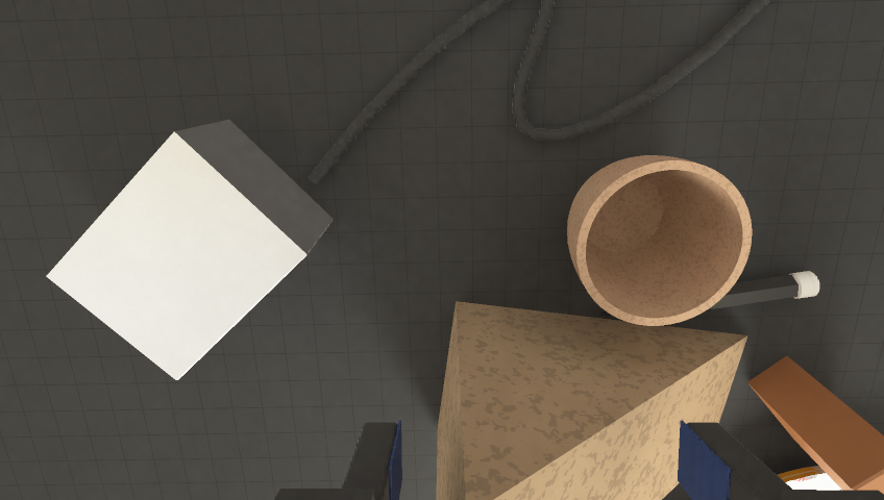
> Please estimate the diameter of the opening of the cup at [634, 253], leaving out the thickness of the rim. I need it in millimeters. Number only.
52
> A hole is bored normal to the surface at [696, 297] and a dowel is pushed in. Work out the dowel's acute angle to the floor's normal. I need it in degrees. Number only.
89
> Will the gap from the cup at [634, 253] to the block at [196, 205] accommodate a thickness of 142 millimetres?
No.
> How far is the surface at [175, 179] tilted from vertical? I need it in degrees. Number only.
90
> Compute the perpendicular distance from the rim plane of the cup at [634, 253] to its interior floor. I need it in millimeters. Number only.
45
